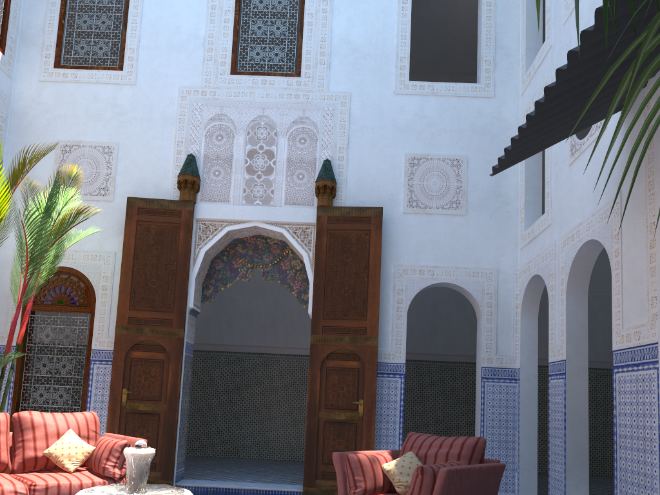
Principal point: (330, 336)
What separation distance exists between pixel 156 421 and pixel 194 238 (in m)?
1.62

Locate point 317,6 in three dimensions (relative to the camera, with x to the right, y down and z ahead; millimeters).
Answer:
(-116, -3059, 5224)

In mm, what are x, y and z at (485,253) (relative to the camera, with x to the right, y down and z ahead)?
(1357, -727, 4942)

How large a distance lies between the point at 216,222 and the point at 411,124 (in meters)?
1.97

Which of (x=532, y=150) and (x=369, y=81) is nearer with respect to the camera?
(x=532, y=150)

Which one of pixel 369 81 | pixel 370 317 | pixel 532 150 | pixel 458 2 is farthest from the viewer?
pixel 458 2

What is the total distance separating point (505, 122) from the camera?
5077mm

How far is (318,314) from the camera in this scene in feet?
15.8

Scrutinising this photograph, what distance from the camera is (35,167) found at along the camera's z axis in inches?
200

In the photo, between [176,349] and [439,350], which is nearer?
[176,349]

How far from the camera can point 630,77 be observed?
122 centimetres

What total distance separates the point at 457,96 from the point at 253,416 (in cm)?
429

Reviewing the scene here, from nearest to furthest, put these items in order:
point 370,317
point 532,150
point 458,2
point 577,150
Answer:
1. point 532,150
2. point 577,150
3. point 370,317
4. point 458,2

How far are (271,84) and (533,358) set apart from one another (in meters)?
3.37

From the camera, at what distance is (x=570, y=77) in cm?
230

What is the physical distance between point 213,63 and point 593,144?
3433 millimetres

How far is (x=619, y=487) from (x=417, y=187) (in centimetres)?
302

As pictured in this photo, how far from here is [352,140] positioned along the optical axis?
5080 mm

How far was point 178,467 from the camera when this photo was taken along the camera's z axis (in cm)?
483

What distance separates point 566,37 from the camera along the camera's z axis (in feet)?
13.3

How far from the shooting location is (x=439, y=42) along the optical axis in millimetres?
6916

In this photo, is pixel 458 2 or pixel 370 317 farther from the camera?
pixel 458 2

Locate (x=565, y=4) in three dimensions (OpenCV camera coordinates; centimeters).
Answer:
(170, -240, 408)
